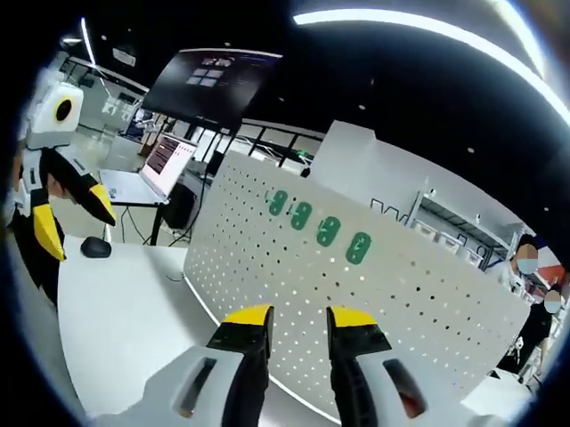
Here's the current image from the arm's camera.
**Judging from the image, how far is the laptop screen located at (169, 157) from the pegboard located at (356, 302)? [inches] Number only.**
32.0

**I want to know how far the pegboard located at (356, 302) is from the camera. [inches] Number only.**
9.3

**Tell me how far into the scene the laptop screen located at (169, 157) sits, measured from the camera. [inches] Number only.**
24.5

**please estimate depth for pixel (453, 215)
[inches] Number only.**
65.8

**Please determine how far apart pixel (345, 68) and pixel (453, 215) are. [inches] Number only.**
86.8

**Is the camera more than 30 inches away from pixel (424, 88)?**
Yes.

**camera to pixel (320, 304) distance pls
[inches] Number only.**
10.3

